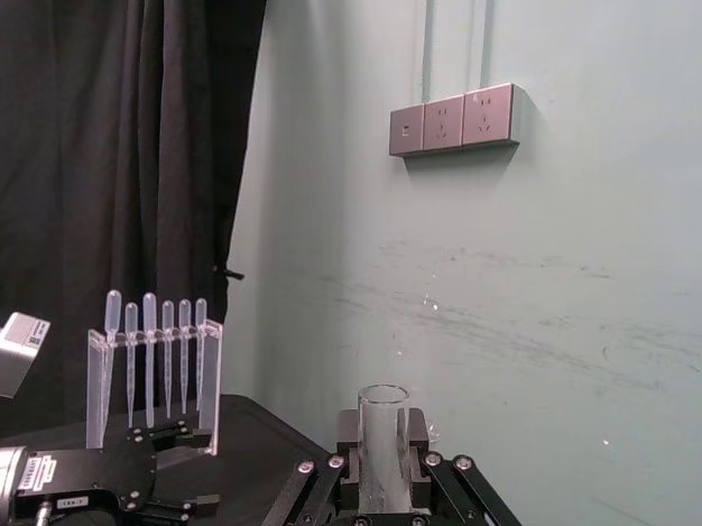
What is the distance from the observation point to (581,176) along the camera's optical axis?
0.625m

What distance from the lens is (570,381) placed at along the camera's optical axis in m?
0.633

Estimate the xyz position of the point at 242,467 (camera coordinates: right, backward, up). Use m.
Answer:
(-0.147, -0.595, -0.278)

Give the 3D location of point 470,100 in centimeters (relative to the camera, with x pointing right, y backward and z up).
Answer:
(19.6, -72.3, 26.7)

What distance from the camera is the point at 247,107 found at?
117.1 cm

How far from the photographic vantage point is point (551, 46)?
65.7cm

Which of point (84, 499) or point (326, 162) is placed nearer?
point (84, 499)

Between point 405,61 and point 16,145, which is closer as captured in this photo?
point 405,61

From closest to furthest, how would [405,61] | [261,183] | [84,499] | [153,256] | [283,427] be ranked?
[84,499] < [283,427] < [405,61] < [153,256] < [261,183]

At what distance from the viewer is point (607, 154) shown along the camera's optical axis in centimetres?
59.9

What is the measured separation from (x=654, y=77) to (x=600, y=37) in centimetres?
9.9

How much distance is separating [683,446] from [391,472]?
0.570 m

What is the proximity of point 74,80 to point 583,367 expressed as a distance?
119.9 cm

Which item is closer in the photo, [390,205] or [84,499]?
[84,499]

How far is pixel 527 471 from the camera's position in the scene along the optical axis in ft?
2.244

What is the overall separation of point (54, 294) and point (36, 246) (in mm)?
119

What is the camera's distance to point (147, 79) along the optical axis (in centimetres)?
92.9

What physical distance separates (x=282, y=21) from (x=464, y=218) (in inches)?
33.06

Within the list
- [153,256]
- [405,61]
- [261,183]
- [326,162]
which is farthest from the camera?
[261,183]

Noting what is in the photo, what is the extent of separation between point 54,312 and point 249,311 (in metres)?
0.514

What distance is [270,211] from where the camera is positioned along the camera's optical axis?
127.6 cm

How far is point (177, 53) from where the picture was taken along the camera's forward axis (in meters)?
0.883

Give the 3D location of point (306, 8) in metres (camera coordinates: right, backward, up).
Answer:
(-0.114, -1.135, 0.654)
